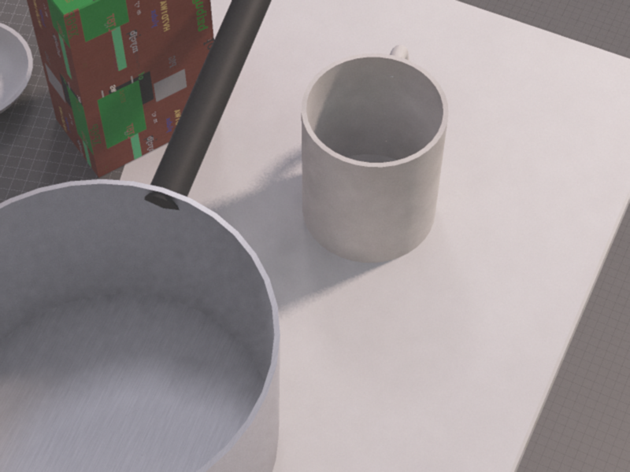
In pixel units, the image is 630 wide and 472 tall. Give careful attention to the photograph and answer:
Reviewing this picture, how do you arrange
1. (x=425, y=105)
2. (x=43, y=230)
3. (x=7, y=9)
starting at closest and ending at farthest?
(x=43, y=230)
(x=425, y=105)
(x=7, y=9)

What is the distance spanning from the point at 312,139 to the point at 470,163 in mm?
157

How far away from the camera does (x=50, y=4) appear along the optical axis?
2.558 ft

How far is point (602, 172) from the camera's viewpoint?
0.898 meters

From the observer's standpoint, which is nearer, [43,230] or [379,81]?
[43,230]

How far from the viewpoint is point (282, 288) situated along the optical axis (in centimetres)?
84.6

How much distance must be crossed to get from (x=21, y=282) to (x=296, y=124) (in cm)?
22.7

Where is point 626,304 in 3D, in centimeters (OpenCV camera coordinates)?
(38.3, 8.5, 165.9)

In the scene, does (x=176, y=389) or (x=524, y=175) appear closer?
(x=176, y=389)

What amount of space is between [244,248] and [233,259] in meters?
0.026

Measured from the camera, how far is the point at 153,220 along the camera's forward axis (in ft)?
2.527

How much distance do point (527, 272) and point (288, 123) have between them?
0.194 meters

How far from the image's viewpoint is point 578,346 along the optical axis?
1626 millimetres

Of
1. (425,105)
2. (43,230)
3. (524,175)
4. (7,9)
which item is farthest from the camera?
(7,9)

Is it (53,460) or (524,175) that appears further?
(524,175)

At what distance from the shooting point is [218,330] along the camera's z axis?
824mm

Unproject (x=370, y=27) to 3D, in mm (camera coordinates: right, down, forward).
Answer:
(40, -150, 971)

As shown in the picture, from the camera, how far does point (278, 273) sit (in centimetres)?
85.2

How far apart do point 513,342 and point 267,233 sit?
0.565 ft

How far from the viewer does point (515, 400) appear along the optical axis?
802 mm

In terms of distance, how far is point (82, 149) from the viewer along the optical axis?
0.895 metres

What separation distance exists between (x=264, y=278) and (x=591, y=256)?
250 mm

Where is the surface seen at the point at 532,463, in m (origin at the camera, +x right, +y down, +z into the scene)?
(0.248, 0.260, 1.540)
